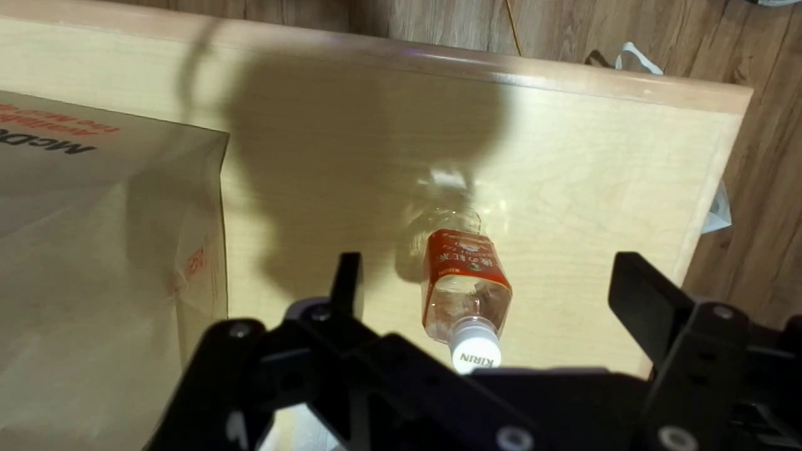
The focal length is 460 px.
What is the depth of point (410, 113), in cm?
44.0
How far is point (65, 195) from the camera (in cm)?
26.9
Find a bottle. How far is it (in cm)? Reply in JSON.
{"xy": [465, 289], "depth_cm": 32.5}
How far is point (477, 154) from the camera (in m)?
0.452
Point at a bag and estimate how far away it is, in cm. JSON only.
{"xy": [101, 263], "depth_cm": 28.6}
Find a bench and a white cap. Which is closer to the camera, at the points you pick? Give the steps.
Bench: pixel (595, 188), depth ~ 45.9 cm
White cap: pixel (476, 349), depth ~ 28.2 cm
Comparison: 28.2 < 45.9
Closer: white cap
